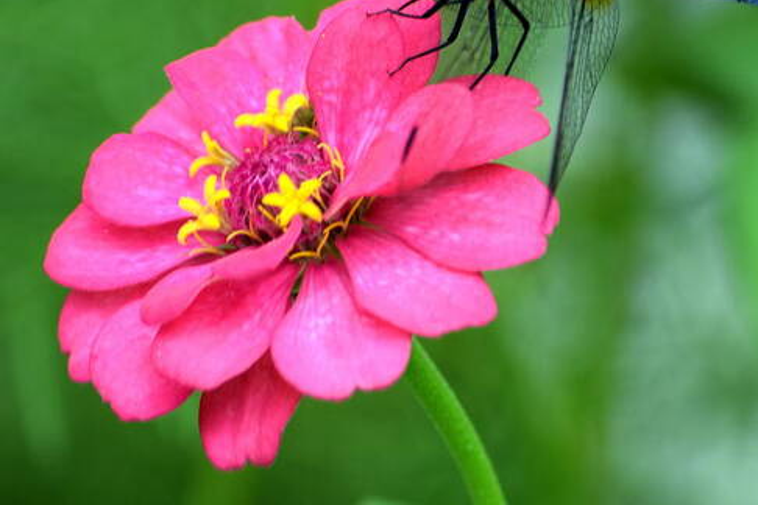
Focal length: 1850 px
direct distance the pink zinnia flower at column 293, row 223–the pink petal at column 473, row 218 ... 1.5 centimetres.
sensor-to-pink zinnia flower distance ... 15.5 centimetres.
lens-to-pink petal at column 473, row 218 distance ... 15.2 centimetres.
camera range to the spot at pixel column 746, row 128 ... 25.9 centimetres.
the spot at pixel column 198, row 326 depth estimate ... 15.0 centimetres.
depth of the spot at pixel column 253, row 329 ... 14.9 centimetres.
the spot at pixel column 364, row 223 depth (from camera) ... 16.0 centimetres.
